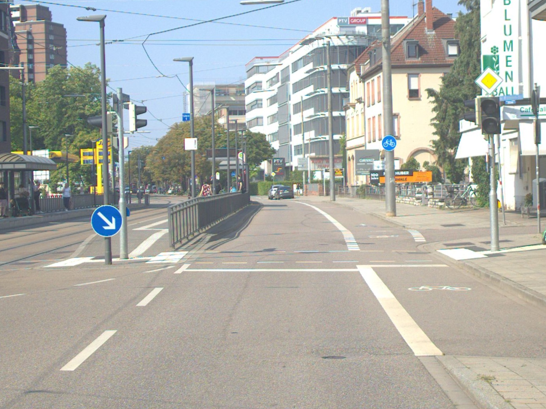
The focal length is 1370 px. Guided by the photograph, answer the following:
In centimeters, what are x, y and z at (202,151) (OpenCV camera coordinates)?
(-188, -142, 3667)

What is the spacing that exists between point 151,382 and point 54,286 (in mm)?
11370

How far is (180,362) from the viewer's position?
1182cm

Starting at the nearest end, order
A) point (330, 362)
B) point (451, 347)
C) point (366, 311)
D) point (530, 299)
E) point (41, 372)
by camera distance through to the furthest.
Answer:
1. point (41, 372)
2. point (330, 362)
3. point (451, 347)
4. point (366, 311)
5. point (530, 299)

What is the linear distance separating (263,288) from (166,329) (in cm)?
605

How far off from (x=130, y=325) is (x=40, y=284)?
7.55 metres

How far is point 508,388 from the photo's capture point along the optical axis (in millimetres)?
9750

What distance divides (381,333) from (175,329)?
7.15 feet

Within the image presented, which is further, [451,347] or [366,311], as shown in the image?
[366,311]

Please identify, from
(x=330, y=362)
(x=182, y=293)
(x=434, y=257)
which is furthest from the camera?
(x=434, y=257)

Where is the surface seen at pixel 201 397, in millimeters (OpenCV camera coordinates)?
(-523, 1394, 9968)

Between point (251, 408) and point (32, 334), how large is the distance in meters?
5.48

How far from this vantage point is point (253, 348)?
42.3 ft

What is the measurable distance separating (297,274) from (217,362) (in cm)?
1154

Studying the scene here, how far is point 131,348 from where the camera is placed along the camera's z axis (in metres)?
13.0

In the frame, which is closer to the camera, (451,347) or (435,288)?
(451,347)

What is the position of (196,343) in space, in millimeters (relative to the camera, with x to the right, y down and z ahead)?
(-745, 1350, 13380)

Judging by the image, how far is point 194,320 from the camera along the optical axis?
51.6 feet

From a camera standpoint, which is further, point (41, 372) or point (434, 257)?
point (434, 257)

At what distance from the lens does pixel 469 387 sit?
10302 millimetres

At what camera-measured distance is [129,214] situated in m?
25.9

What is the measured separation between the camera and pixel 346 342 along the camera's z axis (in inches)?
532

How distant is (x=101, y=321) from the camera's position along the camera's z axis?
615 inches
